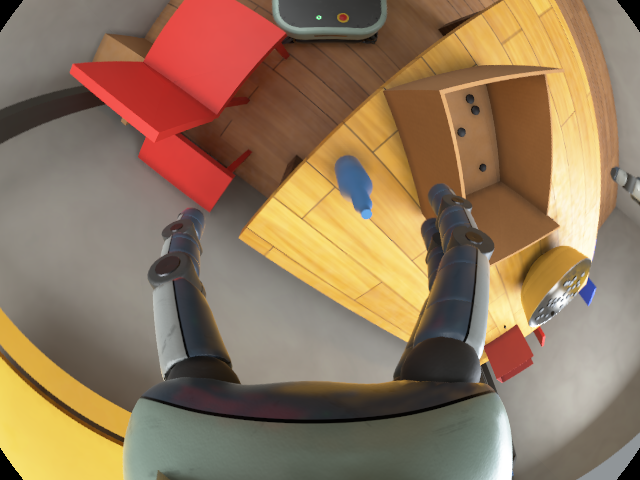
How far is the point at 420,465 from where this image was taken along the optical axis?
0.02 meters

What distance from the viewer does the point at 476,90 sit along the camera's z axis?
0.40 m

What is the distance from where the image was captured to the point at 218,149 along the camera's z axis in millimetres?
1192

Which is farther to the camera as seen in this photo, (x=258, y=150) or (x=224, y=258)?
(x=258, y=150)

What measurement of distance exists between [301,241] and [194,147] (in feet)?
1.92

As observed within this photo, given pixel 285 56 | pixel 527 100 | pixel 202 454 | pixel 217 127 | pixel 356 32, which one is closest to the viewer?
pixel 202 454

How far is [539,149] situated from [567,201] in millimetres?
648

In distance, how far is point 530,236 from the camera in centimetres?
36.9

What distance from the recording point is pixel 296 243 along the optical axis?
0.68m

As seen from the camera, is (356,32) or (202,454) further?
(356,32)

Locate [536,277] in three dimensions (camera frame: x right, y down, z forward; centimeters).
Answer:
(91.2, 15.8, 65.4)

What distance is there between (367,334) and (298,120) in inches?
49.30

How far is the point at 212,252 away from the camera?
2.642 ft

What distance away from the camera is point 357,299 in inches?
32.83

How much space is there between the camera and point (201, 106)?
64.0 centimetres

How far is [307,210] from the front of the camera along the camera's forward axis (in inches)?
24.28

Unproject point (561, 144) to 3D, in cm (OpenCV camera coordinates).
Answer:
(87.6, -34.6, 44.5)

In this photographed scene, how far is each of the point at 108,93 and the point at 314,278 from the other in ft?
2.75

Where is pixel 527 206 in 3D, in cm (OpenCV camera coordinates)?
(54.6, -8.8, 42.7)

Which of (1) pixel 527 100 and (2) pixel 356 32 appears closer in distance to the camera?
(1) pixel 527 100

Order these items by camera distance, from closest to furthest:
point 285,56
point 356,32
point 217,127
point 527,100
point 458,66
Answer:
1. point 527,100
2. point 458,66
3. point 356,32
4. point 285,56
5. point 217,127

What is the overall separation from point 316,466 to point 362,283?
2.591ft

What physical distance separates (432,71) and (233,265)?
2.964 ft
